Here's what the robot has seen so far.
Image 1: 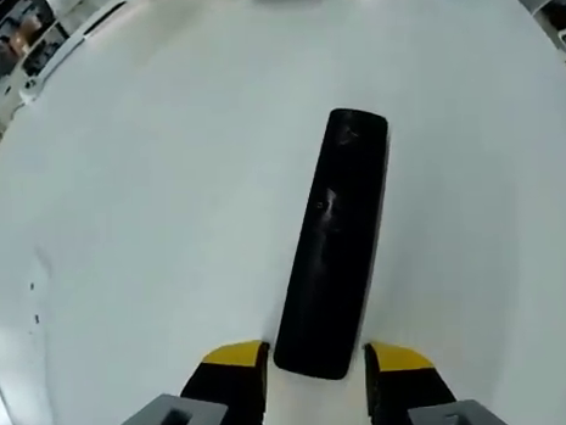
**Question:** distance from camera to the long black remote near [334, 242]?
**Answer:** 124 mm

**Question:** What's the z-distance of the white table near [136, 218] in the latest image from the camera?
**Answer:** 165 mm

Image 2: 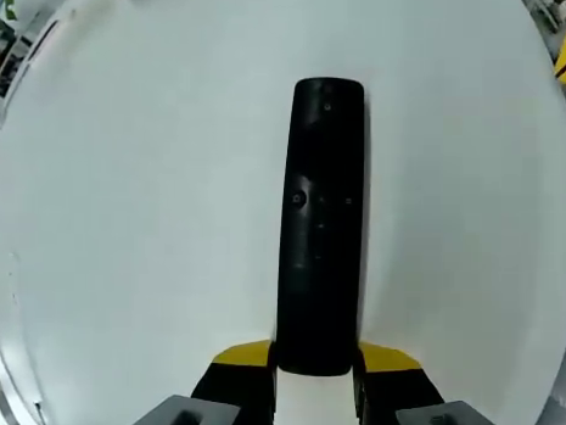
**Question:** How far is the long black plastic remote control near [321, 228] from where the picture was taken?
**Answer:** 110 mm

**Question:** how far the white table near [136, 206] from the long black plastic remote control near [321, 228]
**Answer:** 128 mm

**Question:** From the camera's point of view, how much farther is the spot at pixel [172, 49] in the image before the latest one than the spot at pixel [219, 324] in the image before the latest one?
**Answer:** 93 mm

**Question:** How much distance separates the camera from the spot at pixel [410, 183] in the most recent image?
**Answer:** 125 mm

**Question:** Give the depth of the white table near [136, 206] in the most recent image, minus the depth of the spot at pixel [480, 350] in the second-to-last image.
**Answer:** 53 mm

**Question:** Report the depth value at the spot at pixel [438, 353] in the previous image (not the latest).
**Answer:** 110 mm

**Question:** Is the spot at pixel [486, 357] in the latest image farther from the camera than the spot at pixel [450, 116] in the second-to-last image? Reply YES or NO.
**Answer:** NO

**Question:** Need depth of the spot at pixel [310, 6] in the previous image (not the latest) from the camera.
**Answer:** 221 mm

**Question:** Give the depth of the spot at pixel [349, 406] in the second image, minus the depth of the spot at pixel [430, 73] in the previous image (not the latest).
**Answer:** -53 mm

